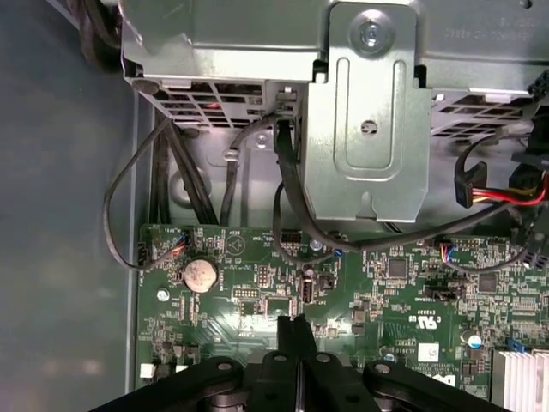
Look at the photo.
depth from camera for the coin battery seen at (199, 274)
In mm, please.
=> 209
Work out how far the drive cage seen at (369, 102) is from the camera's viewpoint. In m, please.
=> 0.132
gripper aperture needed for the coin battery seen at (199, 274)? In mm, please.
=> 21
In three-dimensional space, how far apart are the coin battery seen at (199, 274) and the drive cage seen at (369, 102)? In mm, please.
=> 139
